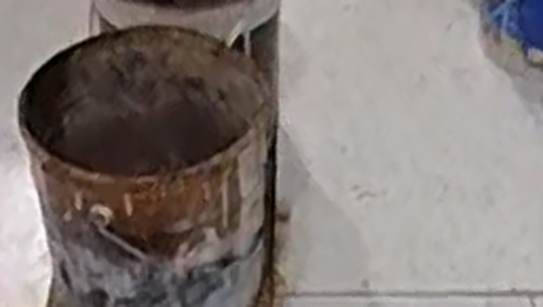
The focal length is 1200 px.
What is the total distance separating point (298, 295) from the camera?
1.701 meters

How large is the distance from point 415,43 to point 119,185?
2.870 feet

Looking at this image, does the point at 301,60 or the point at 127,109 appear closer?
the point at 127,109

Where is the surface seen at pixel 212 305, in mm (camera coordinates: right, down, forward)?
(-73, 189, 1502)

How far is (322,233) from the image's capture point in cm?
180.3

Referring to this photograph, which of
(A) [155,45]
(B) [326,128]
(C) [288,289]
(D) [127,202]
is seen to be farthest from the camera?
(B) [326,128]

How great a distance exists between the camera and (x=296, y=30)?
209.7 cm

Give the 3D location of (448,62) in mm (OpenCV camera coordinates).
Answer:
(308, -159, 2073)

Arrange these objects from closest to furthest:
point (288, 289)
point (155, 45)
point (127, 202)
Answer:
point (127, 202), point (155, 45), point (288, 289)

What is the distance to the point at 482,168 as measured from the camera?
6.281 feet

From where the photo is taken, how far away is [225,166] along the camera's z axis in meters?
1.371

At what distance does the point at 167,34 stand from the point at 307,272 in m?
0.422

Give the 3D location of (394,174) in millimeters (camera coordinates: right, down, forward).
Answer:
(195, 34, 1900)

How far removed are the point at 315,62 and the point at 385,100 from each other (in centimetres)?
14.0

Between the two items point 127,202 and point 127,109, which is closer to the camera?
point 127,202

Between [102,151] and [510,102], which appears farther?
[510,102]

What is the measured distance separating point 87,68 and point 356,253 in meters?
0.494

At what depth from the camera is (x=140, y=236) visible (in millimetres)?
1394

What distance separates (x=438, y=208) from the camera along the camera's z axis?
185.5 cm

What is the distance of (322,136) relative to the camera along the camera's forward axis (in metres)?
1.919

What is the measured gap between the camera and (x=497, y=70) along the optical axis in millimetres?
2048

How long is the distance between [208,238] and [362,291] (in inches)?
14.21

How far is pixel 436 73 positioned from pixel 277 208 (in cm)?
42.1
